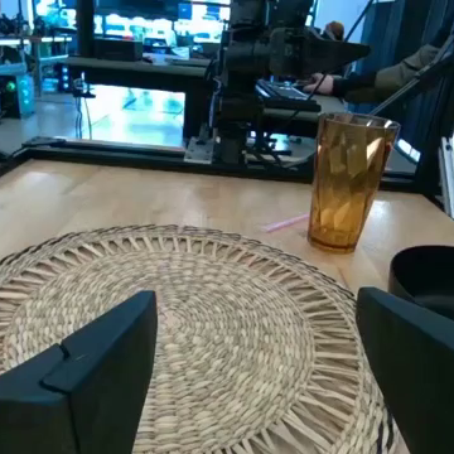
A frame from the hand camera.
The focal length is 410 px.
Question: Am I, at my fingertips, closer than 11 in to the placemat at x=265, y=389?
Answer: yes

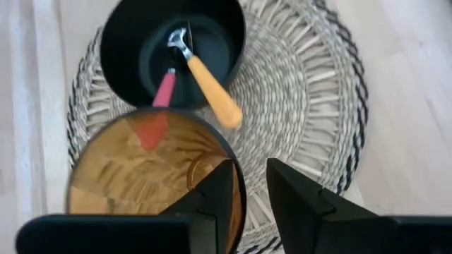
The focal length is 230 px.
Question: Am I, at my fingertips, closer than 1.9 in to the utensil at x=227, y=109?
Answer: no

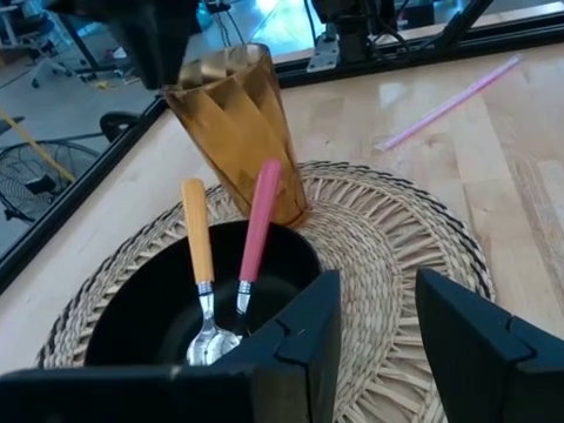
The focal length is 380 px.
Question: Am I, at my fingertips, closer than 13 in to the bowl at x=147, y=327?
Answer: yes

